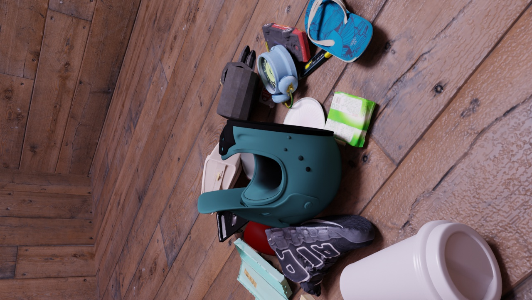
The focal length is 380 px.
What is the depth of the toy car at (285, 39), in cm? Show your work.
Edges: (263, 32), (309, 49)
True size parallel to the image plane ≈ 12.4 cm
Size in the image = √((309 - 263)² + (49 - 32)²) = 49 px
Distance = focal length × true size / size in the image = 380 × 12.4 / 49 = 96.2 cm
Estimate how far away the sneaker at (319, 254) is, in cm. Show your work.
Edges: (265, 232), (375, 232)
True size parallel to the image plane ≈ 21.5 cm
Size in the image = 375 - 265 = 110 px
Distance = focal length × true size / size in the image = 380 × 21.5 / 110 = 74.3 cm
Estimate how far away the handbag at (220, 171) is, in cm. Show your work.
Edges: (217, 143), (217, 190)
True size parallel to the image plane ≈ 13.1 cm
Size in the image = 190 - 143 = 47 px
Distance = focal length × true size / size in the image = 380 × 13.1 / 47 = 105.9 cm
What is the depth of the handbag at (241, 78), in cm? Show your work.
Edges: (247, 45), (238, 120)
True size parallel to the image plane ≈ 20.1 cm
Size in the image = √((247 - 238)² + (120 - 45)²) = 76 px
Distance = focal length × true size / size in the image = 380 × 20.1 / 76 = 100.5 cm
